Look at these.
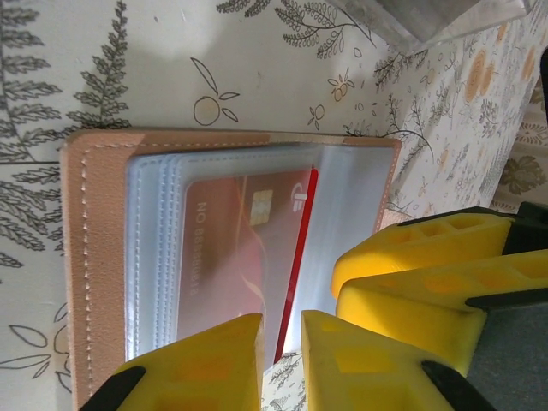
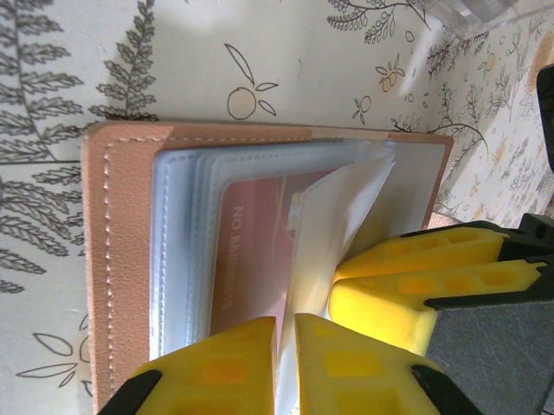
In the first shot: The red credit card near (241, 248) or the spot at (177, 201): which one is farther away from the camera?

Between the red credit card near (241, 248) and the spot at (177, 201), the one lying at greater depth is the red credit card near (241, 248).

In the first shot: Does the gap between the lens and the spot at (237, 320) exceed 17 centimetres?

no

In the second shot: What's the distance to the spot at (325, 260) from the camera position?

The camera is separated from the spot at (325, 260) by 11.1 centimetres.

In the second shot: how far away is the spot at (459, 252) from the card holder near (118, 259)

The card holder near (118, 259) and the spot at (459, 252) sit about 11.3 centimetres from each other.

